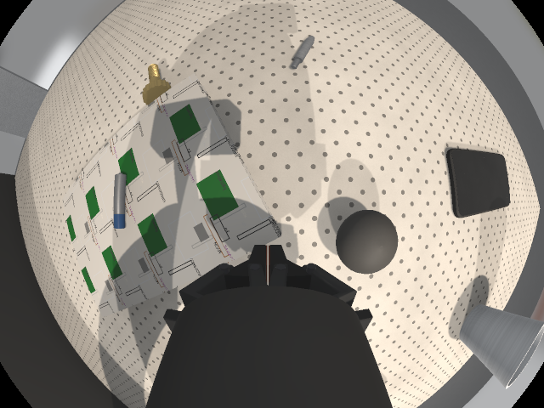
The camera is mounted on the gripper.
**Question:** Give me the depth of the ball. A rough figure will do. Say it as you would aloud.
**Answer:** Four inches

**Question:** how much further forward from fingertips to the bolt
A rough figure will do. Say it as you would aloud.
**Answer:** Two inches

**Question:** How far is the fingertip position from the battery? A rough figure will do. Say it as you would aloud.
**Answer:** Five inches

**Question:** Which is closest to the gripper fingers — the phone or the plug?
**Answer:** The plug

